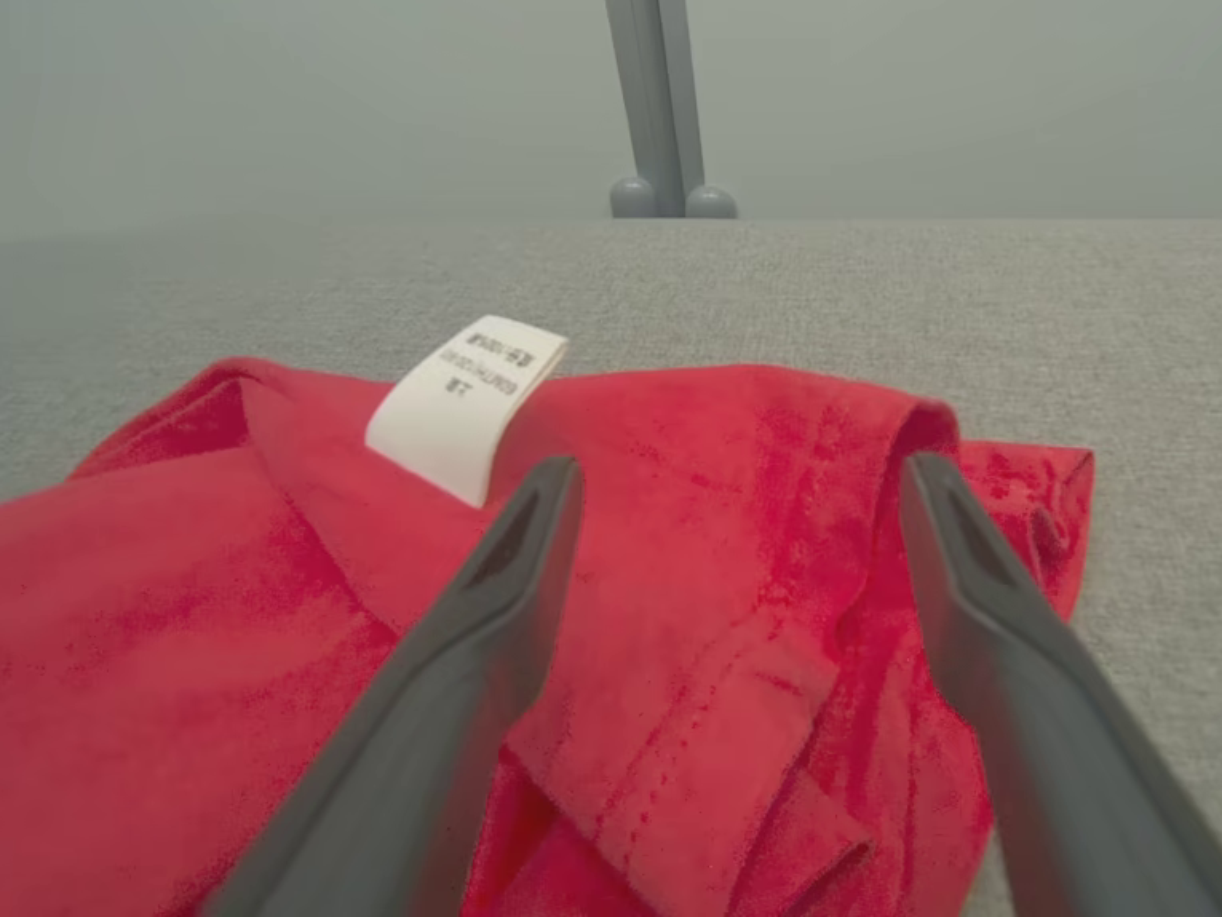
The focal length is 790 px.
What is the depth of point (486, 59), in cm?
59.3
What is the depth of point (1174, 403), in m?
0.198
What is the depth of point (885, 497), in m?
0.136
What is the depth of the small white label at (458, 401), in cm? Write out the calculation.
Physical size ≈ 2.9 cm
Edges: (420, 474), (503, 318)
Size in pixels = √((503 − 420)² + (474 − 318)²) = 177 px
Distance = focal length × physical size / size in pixels = 790 × 2.9 / 177 = 12.9 cm
